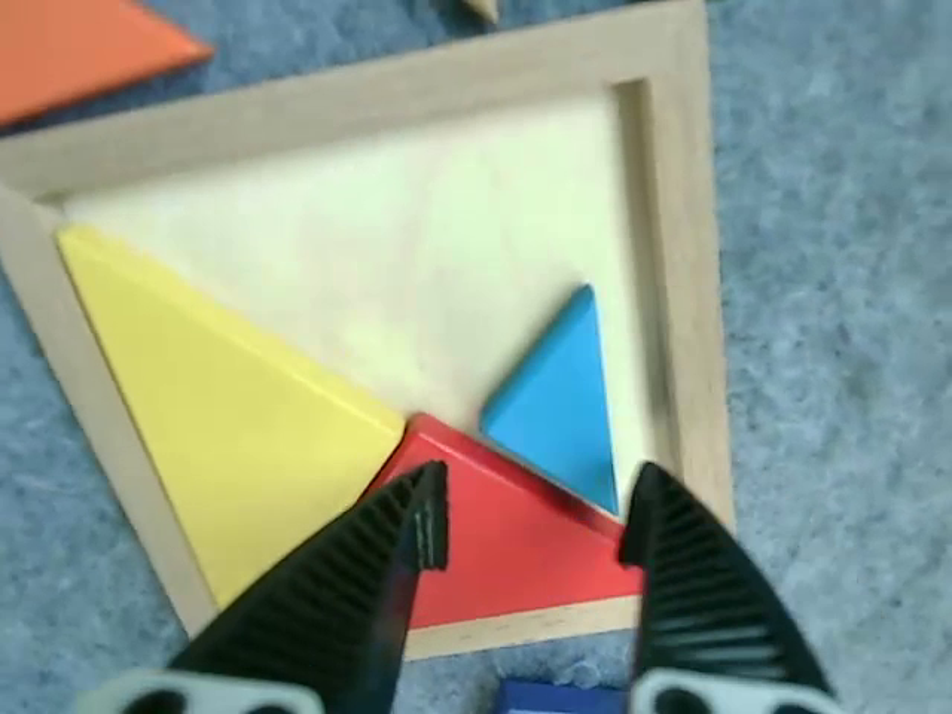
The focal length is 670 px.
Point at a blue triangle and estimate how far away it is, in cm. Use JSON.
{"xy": [560, 403], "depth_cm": 12.7}
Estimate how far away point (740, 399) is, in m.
0.14
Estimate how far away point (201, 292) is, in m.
0.12
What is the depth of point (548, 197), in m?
0.12
